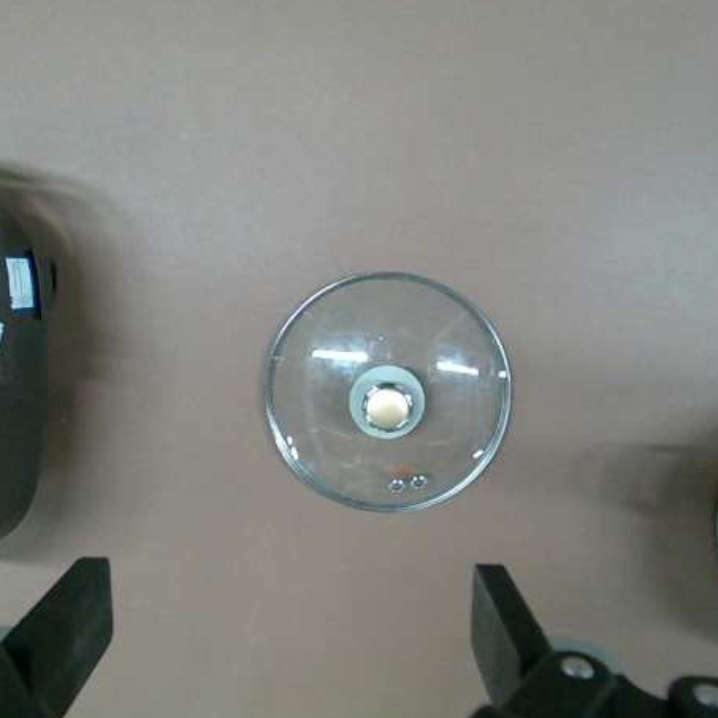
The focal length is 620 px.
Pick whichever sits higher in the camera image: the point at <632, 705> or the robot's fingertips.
The robot's fingertips
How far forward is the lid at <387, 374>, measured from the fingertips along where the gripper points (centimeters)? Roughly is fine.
Approximately 41 centimeters
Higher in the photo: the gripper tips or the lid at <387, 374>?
The lid at <387, 374>
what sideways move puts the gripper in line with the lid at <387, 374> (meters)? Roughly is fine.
Right 0.06 meters
